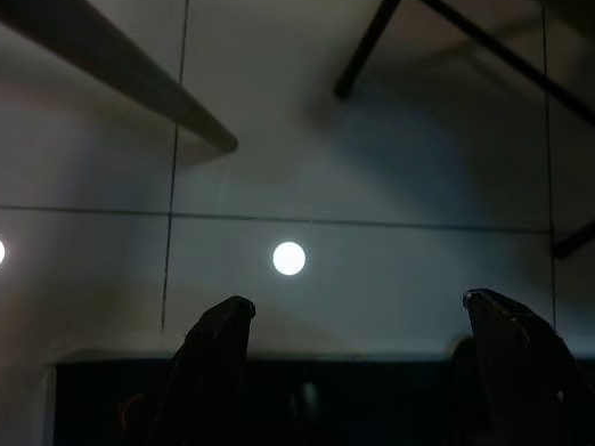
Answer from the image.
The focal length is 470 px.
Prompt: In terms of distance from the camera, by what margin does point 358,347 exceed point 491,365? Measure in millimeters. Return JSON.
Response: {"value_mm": 594}

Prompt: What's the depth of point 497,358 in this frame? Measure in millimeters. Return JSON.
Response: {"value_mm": 92}

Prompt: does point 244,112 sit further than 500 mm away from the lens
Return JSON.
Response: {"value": true}

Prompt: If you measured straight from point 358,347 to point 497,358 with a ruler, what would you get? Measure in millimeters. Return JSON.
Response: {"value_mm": 619}

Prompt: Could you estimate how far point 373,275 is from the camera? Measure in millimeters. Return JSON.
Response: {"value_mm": 719}

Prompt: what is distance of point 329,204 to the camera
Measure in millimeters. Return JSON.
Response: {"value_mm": 736}

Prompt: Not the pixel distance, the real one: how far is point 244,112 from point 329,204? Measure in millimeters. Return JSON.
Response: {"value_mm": 203}

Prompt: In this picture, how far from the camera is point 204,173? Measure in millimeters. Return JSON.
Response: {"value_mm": 730}

